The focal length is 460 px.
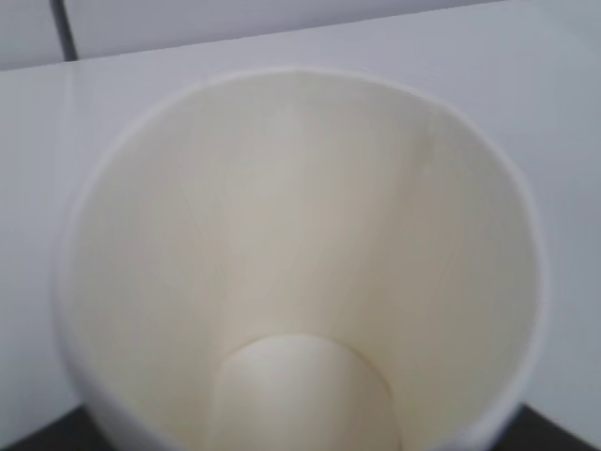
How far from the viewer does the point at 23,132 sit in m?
0.231

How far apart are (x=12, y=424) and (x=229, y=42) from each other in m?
0.276

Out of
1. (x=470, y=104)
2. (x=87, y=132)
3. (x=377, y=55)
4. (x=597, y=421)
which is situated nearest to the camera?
(x=597, y=421)

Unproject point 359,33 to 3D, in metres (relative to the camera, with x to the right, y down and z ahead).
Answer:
(0.044, -0.134, 0.351)

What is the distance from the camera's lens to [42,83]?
27.6 centimetres

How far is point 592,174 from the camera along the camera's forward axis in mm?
210

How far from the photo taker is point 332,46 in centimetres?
32.9

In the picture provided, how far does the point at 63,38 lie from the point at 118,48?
0.034m

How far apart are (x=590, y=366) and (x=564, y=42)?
11.39 inches

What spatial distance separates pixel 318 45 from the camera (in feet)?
1.084

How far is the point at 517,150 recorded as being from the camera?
22.5cm

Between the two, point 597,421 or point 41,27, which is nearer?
point 597,421

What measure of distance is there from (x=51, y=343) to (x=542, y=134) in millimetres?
234

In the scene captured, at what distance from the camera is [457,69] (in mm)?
301

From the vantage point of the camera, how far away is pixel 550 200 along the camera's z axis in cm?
19.5

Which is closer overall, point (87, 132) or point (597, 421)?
point (597, 421)

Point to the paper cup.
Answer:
(300,262)

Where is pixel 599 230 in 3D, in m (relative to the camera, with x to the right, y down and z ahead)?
(0.116, 0.008, 0.180)
